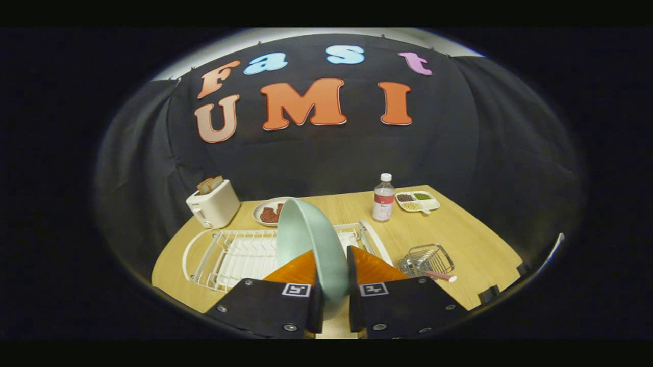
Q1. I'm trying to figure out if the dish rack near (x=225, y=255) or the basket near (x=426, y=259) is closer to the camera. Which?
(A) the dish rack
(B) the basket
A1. B

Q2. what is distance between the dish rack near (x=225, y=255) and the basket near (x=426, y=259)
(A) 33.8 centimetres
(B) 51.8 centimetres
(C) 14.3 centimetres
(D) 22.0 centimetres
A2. B

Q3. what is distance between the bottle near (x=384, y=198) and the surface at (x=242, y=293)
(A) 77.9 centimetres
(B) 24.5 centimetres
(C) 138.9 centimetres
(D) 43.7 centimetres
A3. D

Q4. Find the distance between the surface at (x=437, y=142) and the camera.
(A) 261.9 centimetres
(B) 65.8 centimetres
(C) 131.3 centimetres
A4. B

